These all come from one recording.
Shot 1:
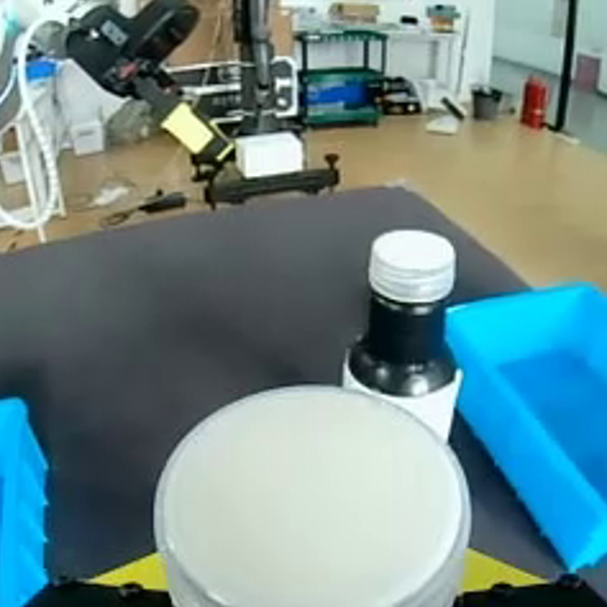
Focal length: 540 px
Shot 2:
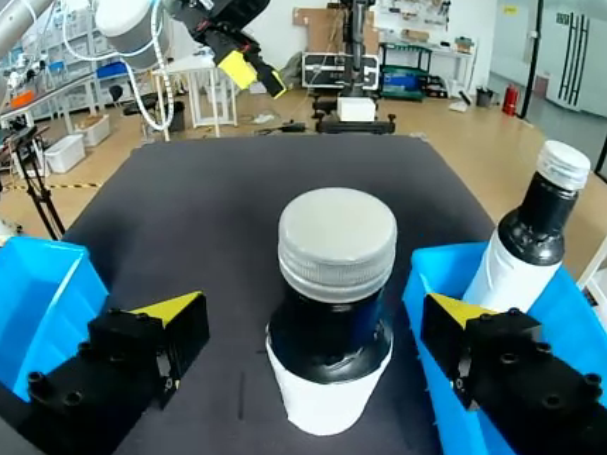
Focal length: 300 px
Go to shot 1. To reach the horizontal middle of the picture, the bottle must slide left.
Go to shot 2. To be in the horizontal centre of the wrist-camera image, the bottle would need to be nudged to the left.
